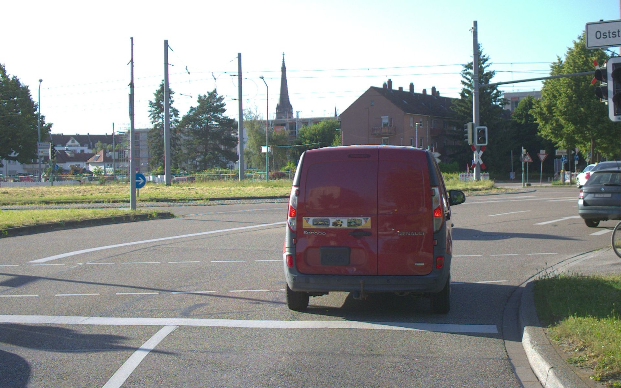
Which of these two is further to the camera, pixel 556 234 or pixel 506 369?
pixel 556 234

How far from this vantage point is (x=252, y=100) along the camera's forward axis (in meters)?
71.8

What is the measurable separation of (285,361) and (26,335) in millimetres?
2629

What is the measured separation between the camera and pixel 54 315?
1126cm

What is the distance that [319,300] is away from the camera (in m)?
11.5

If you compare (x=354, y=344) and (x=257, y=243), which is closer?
(x=354, y=344)

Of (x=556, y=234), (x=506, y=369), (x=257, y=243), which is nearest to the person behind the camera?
(x=506, y=369)

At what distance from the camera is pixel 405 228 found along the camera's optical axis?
10830 millimetres

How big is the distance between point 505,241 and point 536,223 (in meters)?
5.62

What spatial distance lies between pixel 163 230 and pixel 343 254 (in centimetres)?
1458

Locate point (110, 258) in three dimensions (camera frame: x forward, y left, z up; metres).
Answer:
(17.67, 3.16, -1.09)

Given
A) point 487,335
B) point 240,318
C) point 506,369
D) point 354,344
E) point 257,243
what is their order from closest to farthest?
1. point 506,369
2. point 354,344
3. point 487,335
4. point 240,318
5. point 257,243

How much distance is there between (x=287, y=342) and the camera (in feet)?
32.0

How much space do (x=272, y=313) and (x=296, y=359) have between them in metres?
2.81

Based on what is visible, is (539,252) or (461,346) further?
(539,252)

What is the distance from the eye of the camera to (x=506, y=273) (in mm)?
16104

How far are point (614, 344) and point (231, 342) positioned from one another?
3.23 m

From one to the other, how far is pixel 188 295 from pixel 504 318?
12.5 feet

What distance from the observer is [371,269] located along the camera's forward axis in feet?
35.5

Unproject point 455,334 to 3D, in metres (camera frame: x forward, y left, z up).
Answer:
(10.41, -1.39, -1.35)

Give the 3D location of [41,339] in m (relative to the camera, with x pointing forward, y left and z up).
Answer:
(9.78, 2.36, -1.31)

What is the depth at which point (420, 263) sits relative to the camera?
10.8m

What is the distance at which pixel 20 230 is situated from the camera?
24.3 metres
